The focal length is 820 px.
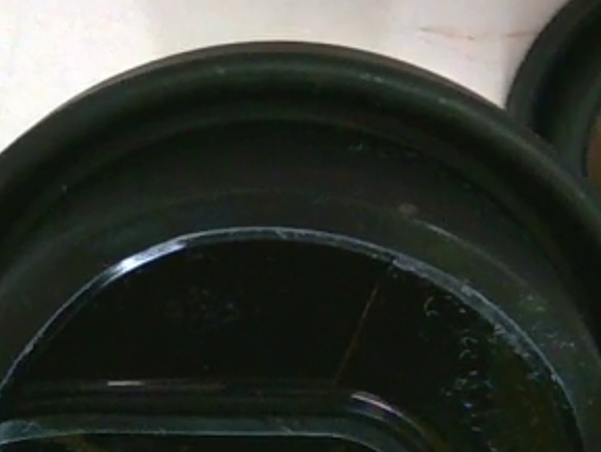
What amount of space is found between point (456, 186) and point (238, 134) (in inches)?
0.90

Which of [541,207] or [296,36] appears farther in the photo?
[296,36]

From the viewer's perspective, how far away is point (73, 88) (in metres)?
0.205

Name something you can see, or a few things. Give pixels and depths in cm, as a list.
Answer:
- lidded cup (288,409): 7.8 cm

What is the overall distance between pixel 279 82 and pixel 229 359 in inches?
1.15

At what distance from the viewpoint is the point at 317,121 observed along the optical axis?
3.41 inches

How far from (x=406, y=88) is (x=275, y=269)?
0.082ft

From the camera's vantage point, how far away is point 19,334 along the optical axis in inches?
2.96

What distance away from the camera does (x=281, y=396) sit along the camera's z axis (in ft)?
0.256

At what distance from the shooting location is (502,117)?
89 mm

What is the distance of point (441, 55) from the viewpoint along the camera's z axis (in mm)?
205

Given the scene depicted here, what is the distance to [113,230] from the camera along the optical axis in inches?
2.89

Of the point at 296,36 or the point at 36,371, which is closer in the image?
the point at 36,371

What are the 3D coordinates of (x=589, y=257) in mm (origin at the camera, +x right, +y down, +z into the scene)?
(32, 3, 93)

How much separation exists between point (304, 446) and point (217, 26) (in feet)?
0.463

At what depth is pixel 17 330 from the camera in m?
0.075

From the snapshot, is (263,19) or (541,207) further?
(263,19)

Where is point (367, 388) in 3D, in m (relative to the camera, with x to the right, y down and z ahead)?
(0.006, 0.016, 0.079)
